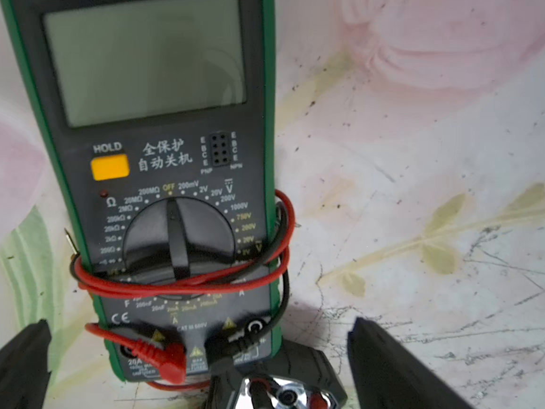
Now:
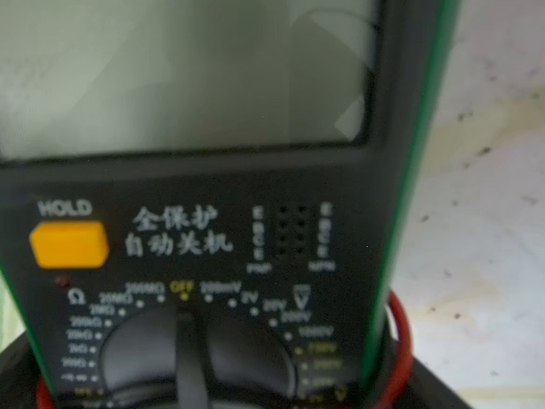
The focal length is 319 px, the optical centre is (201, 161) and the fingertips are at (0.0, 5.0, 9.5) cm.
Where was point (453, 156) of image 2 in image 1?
[298, 110]
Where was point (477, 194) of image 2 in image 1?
[318, 127]
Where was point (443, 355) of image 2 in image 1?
[341, 236]
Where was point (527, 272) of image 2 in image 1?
[364, 166]
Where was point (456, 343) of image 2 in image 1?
[345, 225]
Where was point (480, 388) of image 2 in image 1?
[372, 254]
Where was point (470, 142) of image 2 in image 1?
[303, 100]
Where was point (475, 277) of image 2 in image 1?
[338, 177]
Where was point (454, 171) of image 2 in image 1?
[302, 118]
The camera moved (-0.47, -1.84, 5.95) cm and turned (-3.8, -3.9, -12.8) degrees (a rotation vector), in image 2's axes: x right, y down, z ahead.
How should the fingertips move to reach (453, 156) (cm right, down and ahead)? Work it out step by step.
Match in image 1: (298, 110)
Lens distortion: small
With the camera's turn undone = (298, 110) rotated by (3.8, 3.9, 12.8) degrees = (335, 113)
Parallax in x = 335 - 453 = -118 px
Pixels from centre = 335 - 201 = 134 px
Depth = (focal length · move right - pixels from centre · move ahead) / parallax = (319 · (-0.47) - 134 · 5.95) / (-118) = (-149.93 - 797.3) / (-118) = -947.23 / (-118) = 8.0 cm
Right of the camera = (x - centre x) · depth / focal length = (453 - 201) · 8.0 / 319 = 6.3 cm
Down from the camera = (y - centre y) · depth / focal length = (156 - 161) · 8.0 / 319 = -0.1 cm
Offset = (right, down, depth) - fingertips = (6.3, -0.1, 8.0) - (0.0, 5.0, 9.5) = (6.3, -5.1, -1.5) cm
If I closed now, would that point be between the fingertips? no
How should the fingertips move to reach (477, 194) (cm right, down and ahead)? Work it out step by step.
Match in image 1: (318, 127)
Lens distortion: small
With the camera's turn undone = (318, 127) rotated by (3.8, 3.9, 12.8) degrees = (351, 135)
Parallax in x = 351 - 477 = -126 px
Pixels from centre = 351 - 201 = 150 px
Depth = (focal length · move right - pixels from centre · move ahead) / parallax = (319 · (-0.47) - 150 · 5.95) / (-126) = (-149.93 - 892.5) / (-126) = -1042.43 / (-126) = 8.3 cm
Right of the camera = (x - centre x) · depth / focal length = (477 - 201) · 8.3 / 319 = 7.2 cm
Down from the camera = (y - centre y) · depth / focal length = (194 - 161) · 8.3 / 319 = 0.9 cm
Offset = (right, down, depth) - fingertips = (7.2, 0.9, 8.3) - (0.0, 5.0, 9.5) = (7.2, -4.1, -1.2) cm
If I closed now, would that point be between the fingertips? no
